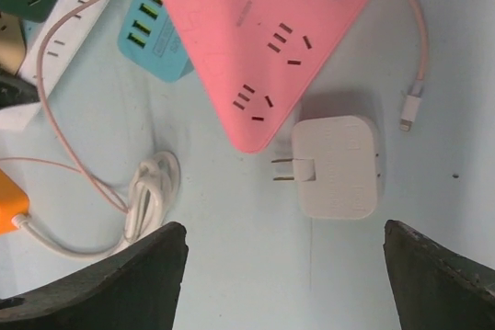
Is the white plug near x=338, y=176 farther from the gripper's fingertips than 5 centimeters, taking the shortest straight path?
Yes.
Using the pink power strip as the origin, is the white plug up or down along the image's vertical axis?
Down.
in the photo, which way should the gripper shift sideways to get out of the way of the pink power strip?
Right.
